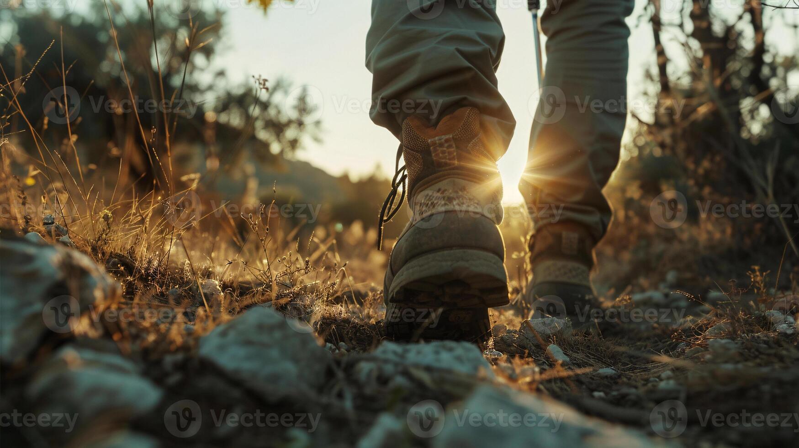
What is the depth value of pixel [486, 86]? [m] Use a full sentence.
The depth of pixel [486, 86] is 0.561 m.

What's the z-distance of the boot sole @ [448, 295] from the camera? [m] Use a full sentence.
The boot sole @ [448, 295] sits 0.510 m from the camera.

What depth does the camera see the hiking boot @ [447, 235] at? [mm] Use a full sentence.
The distance from the camera to the hiking boot @ [447, 235] is 509 mm.

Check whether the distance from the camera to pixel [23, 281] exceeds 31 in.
no

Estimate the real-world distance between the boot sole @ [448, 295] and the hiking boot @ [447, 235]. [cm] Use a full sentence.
The segment joining the boot sole @ [448, 295] and the hiking boot @ [447, 235] has a length of 5.1 cm.

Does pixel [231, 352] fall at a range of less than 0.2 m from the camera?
no

